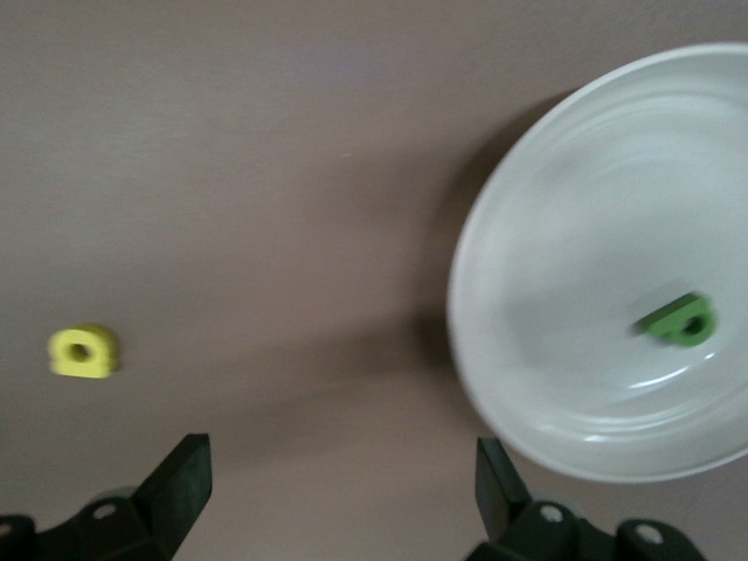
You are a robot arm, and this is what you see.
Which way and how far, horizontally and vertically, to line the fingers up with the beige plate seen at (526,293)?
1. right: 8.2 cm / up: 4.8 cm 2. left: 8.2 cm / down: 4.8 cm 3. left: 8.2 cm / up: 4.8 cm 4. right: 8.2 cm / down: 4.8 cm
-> 1
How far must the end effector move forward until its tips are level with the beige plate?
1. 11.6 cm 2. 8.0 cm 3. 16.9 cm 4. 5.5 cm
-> 4
